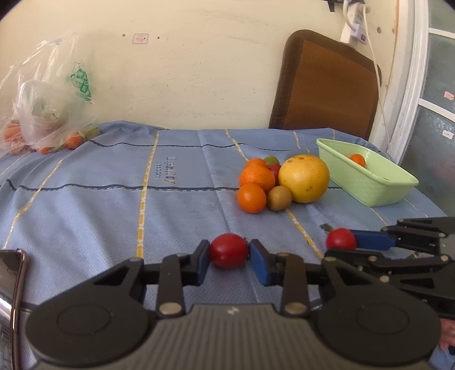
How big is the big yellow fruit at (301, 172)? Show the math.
True size ≈ 5.8 cm
Edge pixels: (289, 158), (321, 196)
Size in the image = √((321 − 289)² + (196 − 158)²) = 50 px
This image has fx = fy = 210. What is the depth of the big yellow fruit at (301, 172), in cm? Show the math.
Distance = focal length × true size ÷ size in the image = 210 × 5.8 ÷ 50 = 24.4 cm
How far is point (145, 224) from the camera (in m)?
0.18
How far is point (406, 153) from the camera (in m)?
0.52
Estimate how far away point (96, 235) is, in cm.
14.9
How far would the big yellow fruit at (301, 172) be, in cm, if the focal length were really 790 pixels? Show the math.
Distance = focal length × true size ÷ size in the image = 790 × 5.8 ÷ 50 = 91.6 cm
